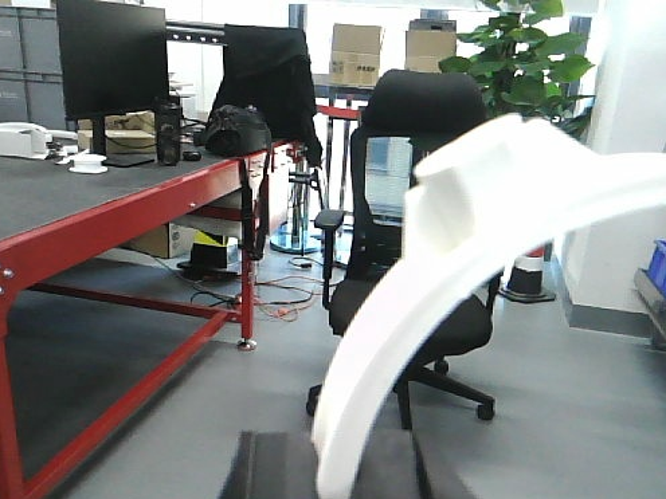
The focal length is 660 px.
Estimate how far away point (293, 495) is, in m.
0.090
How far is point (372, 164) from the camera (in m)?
2.204
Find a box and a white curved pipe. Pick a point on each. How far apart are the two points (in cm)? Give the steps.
Box: at (355, 57), depth ≈ 327.4 cm
White curved pipe: at (496, 195), depth ≈ 9.0 cm
Gap across the image ≈ 118.6 cm
Depth gap = 327.4 − 9.0 = 318.4 cm
Straight-line distance = √(gap across the image² + depth gap²) = √(118.6² + 318.4²) = 339.8 cm
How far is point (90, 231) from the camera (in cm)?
147.7
